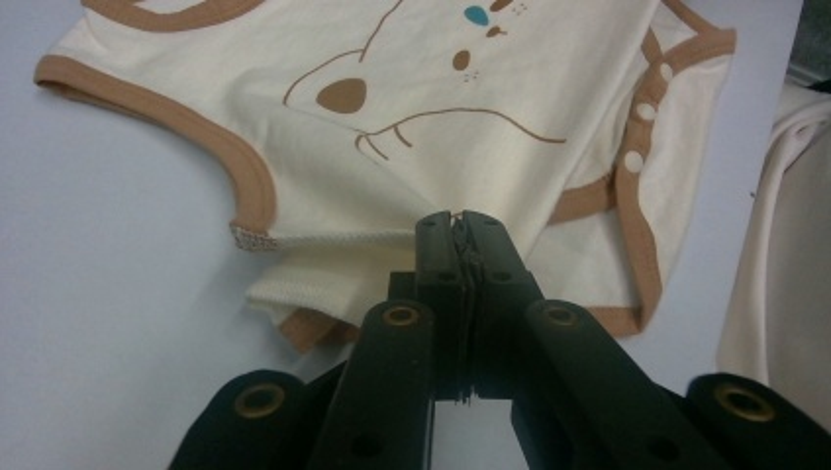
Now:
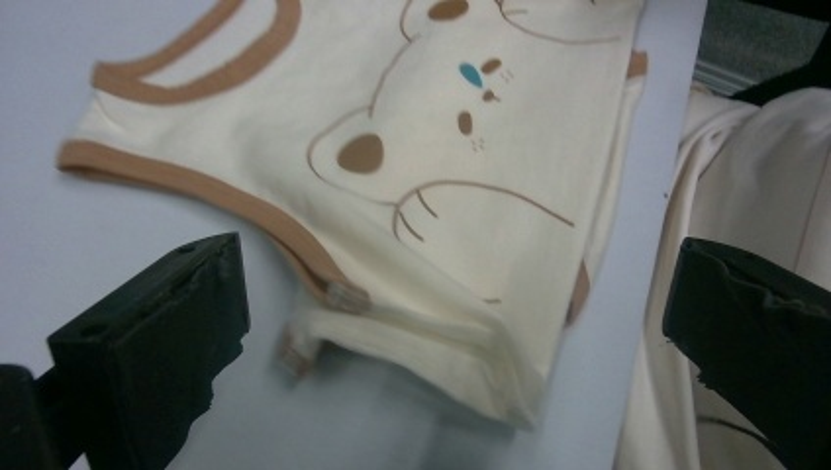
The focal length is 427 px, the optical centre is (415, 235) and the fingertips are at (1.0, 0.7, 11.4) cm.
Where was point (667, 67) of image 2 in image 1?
[759, 49]
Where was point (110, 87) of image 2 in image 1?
[99, 6]
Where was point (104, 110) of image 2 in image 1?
[91, 29]
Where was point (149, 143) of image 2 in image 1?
[130, 68]
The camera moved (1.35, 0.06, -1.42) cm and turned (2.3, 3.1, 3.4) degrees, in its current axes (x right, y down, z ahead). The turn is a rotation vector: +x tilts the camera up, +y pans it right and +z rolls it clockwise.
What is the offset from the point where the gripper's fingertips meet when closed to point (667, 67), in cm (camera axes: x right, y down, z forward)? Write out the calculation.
Match in image 1: (759, 49)
Lens distortion: small
Without the rotation = (759, 49) rotated by (-2.3, -3.1, -3.4) degrees = (707, 58)
Disparity in x = 707 − 667 = 40 px
Pixels from centre = 707 − 415 = 292 px
Depth = (focal length × move right − pixels from centre × move ahead) ÷ disparity = (427 × 1.35 − 292 × (-1.42)) ÷ 40 = (576.45 − (-414.64)) ÷ 40 = 991.09 ÷ 40 = 24.8 cm
Right of the camera ≈ 14.8 cm
Down from the camera ≈ -9.9 cm
Offset = (right, down, depth) − fingertips = (14.8, -9.9, 24.8) − (1.0, 0.7, 11.4) = (13.8, -10.6, 13.4) cm
Between the fingers? no
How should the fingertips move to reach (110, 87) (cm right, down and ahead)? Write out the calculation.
Match in image 1: (99, 6)
Lens distortion: too large to triangulate
Depth by eye ≈ 20.4 cm
Right of the camera ≈ -14.8 cm
Down from the camera ≈ -7.2 cm
Offset = (right, down, depth) − fingertips = (-14.8, -7.2, 20.4) − (1.0, 0.7, 11.4) = (-15.8, -7.9, 9.0) cm
Between the fingers? no
